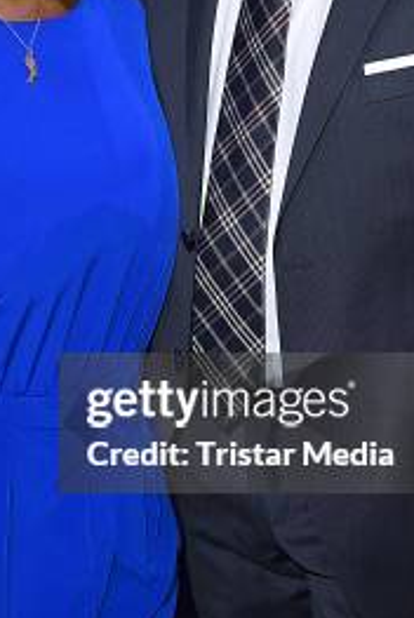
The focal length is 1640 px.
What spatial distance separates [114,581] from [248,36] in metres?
0.59

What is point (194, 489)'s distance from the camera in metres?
1.86

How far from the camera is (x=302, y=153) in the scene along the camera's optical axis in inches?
65.7

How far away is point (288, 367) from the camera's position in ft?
5.78

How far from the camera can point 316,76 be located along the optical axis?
1.66 metres

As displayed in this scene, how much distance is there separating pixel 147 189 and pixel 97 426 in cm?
25

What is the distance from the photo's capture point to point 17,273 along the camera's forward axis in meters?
1.59

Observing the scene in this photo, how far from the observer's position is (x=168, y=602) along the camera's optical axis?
1.83 m

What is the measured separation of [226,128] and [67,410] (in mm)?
341

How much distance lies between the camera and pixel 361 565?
1774mm

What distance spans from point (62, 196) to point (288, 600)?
1.84 ft

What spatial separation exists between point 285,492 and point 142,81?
0.47 meters

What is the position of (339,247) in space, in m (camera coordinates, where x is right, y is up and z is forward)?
(0.14, 0.06, 1.68)

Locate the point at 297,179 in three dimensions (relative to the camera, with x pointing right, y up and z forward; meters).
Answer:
(0.09, 0.13, 1.68)

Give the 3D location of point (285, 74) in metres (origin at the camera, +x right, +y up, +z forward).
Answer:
(0.08, 0.24, 1.70)

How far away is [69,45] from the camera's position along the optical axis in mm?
1693

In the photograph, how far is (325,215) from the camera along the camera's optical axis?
168cm

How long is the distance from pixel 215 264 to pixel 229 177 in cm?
10
